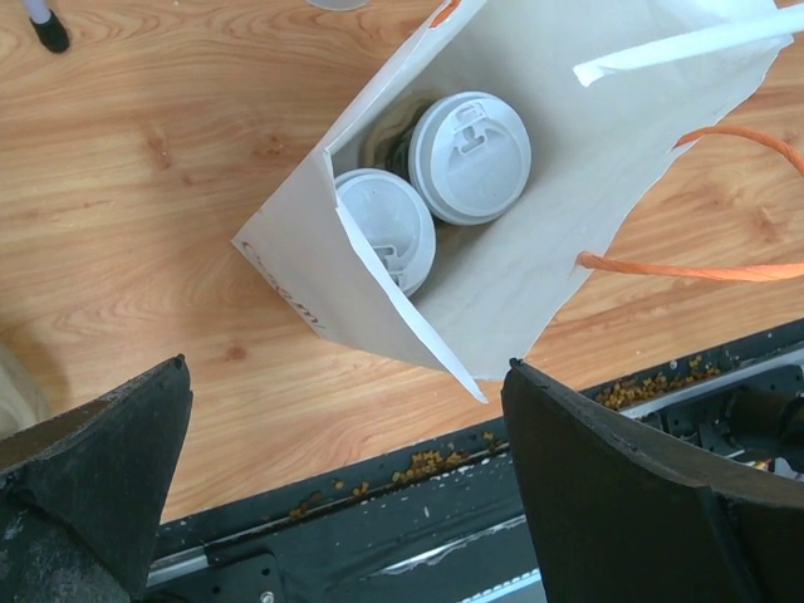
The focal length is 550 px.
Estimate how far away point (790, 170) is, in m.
0.62
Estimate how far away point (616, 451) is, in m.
0.09
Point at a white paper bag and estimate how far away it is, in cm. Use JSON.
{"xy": [499, 47], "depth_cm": 36.1}
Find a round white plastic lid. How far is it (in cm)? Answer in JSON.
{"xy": [469, 153], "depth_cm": 36.6}
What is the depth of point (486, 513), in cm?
50.0
